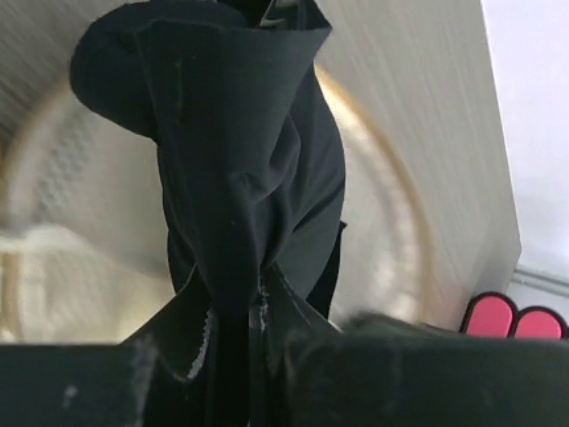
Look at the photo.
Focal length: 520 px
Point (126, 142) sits 9 inches from the camera.
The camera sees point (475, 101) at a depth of 23 inches.
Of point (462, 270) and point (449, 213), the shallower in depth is point (449, 213).
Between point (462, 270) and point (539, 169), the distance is 7 inches.
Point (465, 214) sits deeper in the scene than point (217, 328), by 22 inches.
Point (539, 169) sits 29 inches from the camera.
